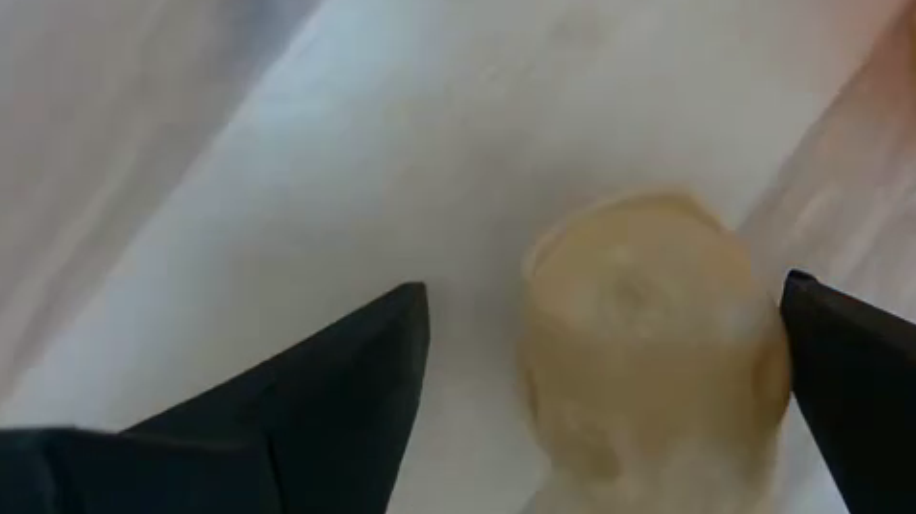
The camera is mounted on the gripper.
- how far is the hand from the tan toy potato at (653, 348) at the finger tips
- Approx. 1.9cm.
